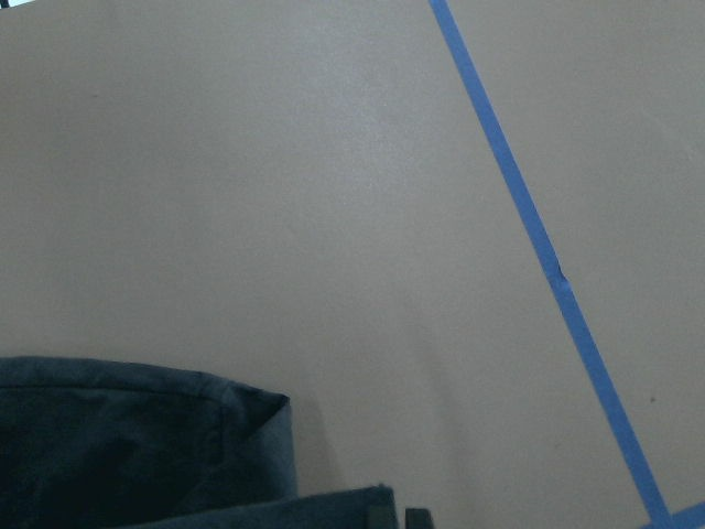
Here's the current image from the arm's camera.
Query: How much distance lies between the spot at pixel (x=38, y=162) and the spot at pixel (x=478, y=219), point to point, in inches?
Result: About 10.0 inches.
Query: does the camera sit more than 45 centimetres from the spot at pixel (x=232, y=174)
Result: nope
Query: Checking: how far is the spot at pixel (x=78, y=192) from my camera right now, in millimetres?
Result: The spot at pixel (x=78, y=192) sits about 288 millimetres away.
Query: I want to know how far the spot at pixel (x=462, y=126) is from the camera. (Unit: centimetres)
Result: It's about 29.8 centimetres away.
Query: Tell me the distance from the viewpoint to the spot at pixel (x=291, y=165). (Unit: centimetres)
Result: It's 29.2 centimetres away.
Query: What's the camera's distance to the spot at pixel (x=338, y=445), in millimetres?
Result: I'd say 256 millimetres.
